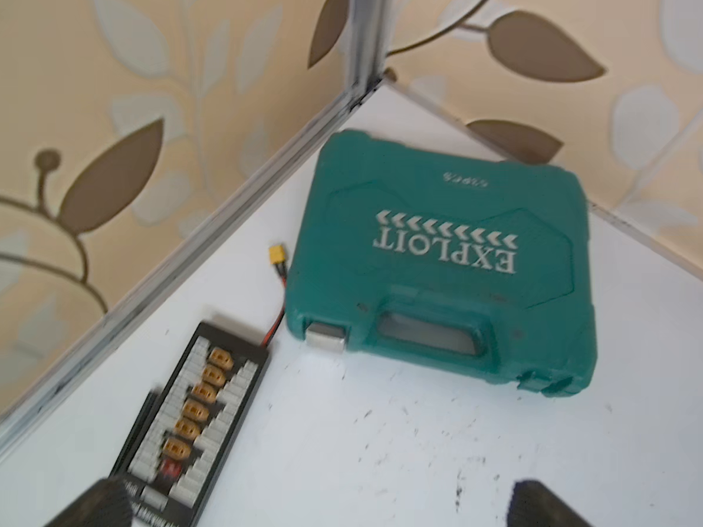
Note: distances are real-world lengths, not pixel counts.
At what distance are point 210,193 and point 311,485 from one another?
10.59 inches

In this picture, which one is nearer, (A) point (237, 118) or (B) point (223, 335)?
(B) point (223, 335)

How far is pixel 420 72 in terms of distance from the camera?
1.587 ft

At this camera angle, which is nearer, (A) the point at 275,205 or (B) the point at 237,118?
(B) the point at 237,118

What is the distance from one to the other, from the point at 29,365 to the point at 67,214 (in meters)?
0.142

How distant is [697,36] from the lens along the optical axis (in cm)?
34.0

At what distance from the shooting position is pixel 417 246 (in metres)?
0.333

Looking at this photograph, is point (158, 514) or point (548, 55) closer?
point (158, 514)

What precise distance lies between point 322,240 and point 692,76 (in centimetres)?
33.5

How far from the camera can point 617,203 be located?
17.73 inches

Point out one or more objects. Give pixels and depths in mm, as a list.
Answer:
- teal case (441, 254): 331 mm
- black board (194, 414): 295 mm

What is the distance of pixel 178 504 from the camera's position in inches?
10.56

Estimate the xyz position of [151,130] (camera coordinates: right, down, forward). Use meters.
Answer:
(-0.158, -0.097, 0.300)

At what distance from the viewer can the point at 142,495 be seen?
0.269 metres

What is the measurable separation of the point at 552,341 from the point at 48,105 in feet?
1.226

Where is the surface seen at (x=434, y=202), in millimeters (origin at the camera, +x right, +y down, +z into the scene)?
(70, -49, 353)

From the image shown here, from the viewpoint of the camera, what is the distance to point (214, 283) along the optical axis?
1.203 feet

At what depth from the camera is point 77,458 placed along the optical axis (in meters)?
0.299
